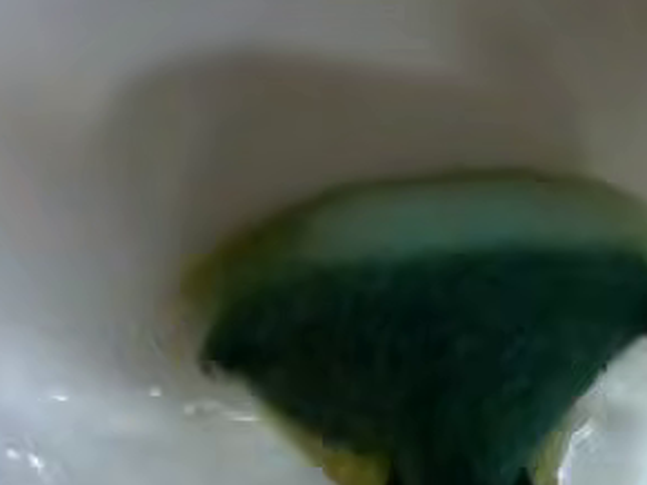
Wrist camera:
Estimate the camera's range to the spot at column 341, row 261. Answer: 0.088 m
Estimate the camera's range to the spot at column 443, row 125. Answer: 0.084 m
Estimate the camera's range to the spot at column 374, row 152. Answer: 0.084 m
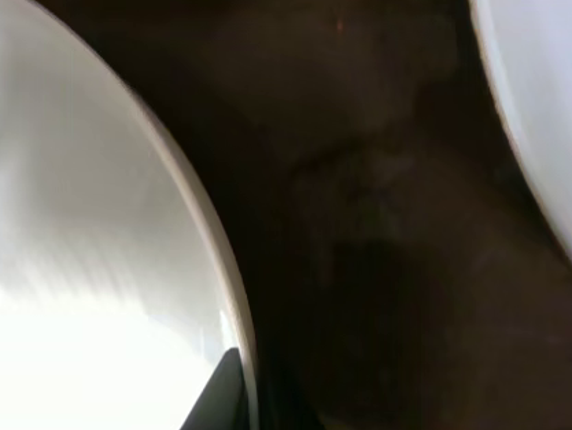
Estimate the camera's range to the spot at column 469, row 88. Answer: 0.079 m
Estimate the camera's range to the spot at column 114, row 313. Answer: 0.110 m
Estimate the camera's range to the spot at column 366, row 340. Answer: 0.093 m
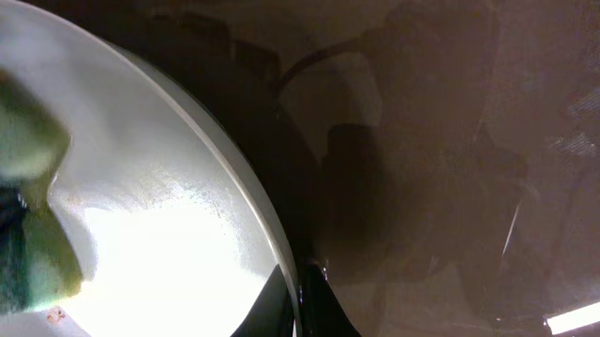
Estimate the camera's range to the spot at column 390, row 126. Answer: 0.079 m
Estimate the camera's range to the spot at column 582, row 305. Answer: 0.078 m
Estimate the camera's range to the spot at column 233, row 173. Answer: 0.098 m
